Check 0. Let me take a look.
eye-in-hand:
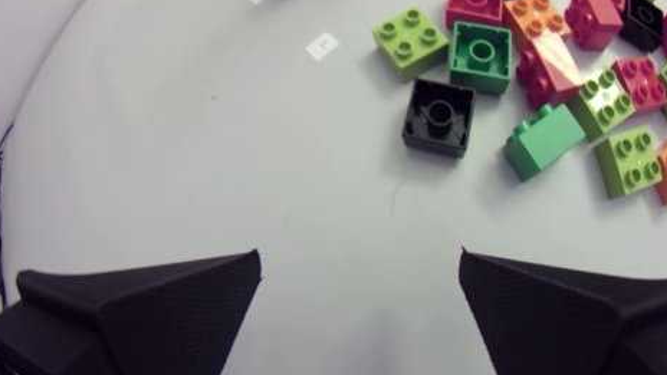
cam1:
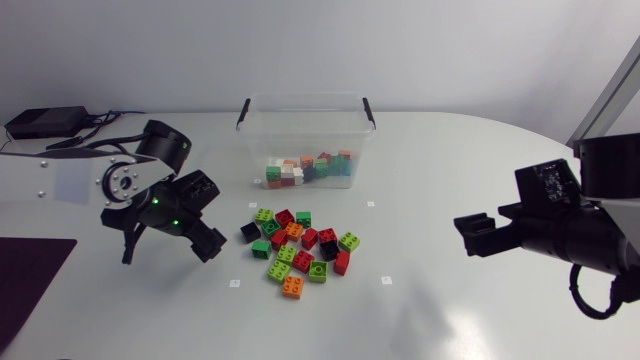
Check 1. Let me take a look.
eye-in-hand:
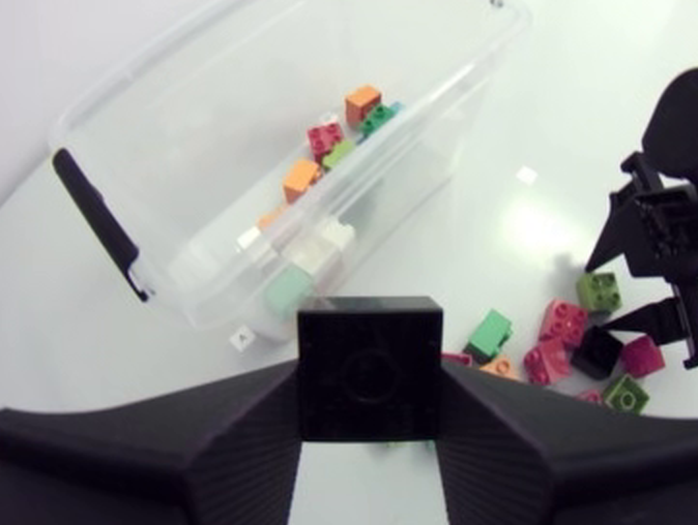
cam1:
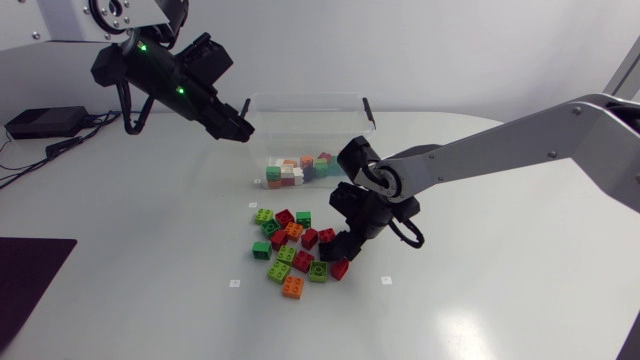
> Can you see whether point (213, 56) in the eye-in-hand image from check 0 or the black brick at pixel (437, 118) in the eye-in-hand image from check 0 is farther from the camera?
Point (213, 56) in the eye-in-hand image from check 0 is further away.
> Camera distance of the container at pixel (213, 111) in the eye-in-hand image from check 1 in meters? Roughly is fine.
It's about 0.32 m away.
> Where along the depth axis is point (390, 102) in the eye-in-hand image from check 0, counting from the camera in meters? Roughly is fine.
Looks like 0.18 m.
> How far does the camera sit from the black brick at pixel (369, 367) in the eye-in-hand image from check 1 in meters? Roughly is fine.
0.10 m.
